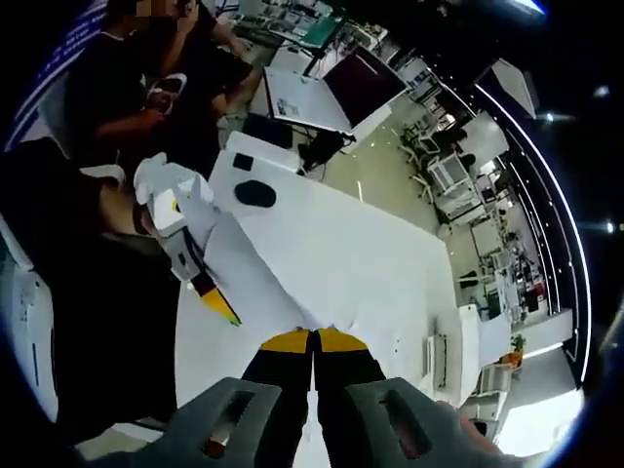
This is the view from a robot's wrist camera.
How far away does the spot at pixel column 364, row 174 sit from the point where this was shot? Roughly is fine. around 2.3 m
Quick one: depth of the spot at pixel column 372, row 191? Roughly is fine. around 2.3 m
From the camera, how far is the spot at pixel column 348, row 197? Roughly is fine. around 0.7 m
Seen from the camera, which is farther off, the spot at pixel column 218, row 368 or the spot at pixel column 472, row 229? the spot at pixel column 472, row 229
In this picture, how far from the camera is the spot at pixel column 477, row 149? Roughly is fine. around 3.8 m
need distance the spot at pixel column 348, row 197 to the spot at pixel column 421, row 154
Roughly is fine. around 3.4 m
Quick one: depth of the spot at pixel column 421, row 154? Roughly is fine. around 3.2 m
